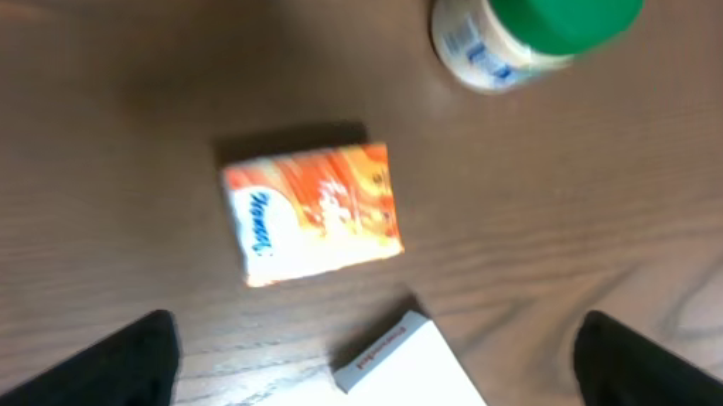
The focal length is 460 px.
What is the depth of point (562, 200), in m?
0.274
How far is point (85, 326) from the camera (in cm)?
19.3
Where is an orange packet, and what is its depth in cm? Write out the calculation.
Location: (311, 203)
Opposite edges: (236, 227), (392, 193)
Size in pixels = sqrt((392 - 236)^2 + (227 - 193)^2) = 160 px
Physical size: about 6.9 cm
Distance = focal length * physical size / size in pixels = 460 * 6.9 / 160 = 19.8 cm
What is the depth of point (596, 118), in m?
0.287
